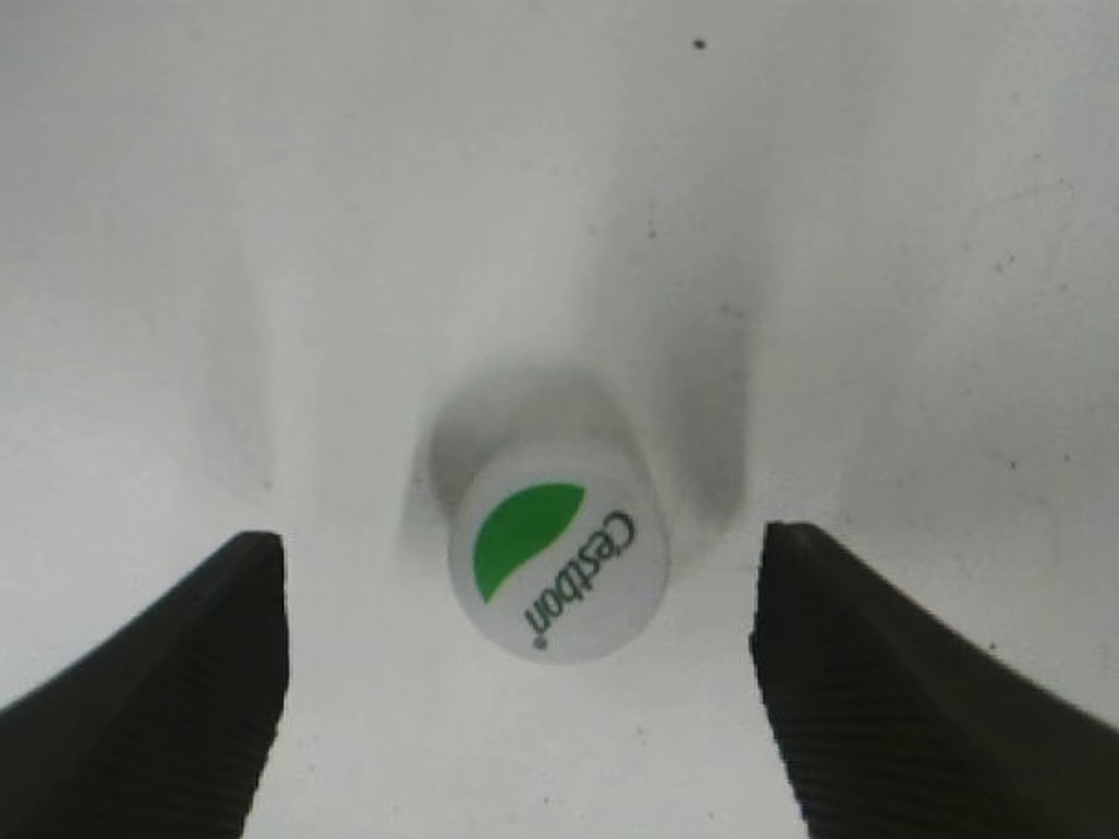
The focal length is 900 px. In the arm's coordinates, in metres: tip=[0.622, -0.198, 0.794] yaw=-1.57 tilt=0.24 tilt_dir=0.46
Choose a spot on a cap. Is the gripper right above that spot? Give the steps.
Cap: at (557, 557)
Going straight down, the gripper lands at: (528, 582)
Error right in the image: about 0.004 m
Error up in the image: about 0.004 m
Image right, in the arm's axes = (cos(yaw), sin(yaw)) = (cos(-1.57), sin(-1.57)) = (0.001, -1.000)
Image up, in the arm's axes = (-sin(yaw), cos(yaw)) = (1.000, 0.001)
Move = error right * image right + error up * image up = 0.004 * (0.001, -1.000) + 0.004 * (1.000, 0.001) = (0.004, -0.004) m
Goal = tip + move = (0.622, -0.198) + (0.004, -0.004) = (0.626, -0.202) m
Distance to move = sqrt(0.004^2 + (-0.004)^2) = 0.006 m
Lined up (within 0.02 m)? 0.006 < 0.02, so yes
